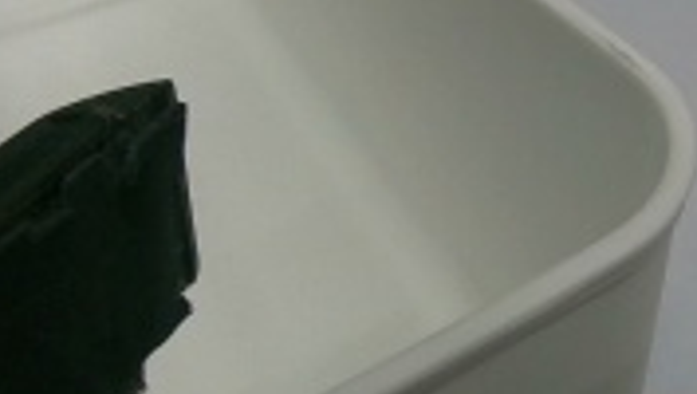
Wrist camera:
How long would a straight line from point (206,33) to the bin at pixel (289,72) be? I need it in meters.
0.042

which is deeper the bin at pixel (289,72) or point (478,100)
bin at pixel (289,72)

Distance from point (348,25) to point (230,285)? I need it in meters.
0.067

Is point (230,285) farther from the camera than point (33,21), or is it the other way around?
point (33,21)

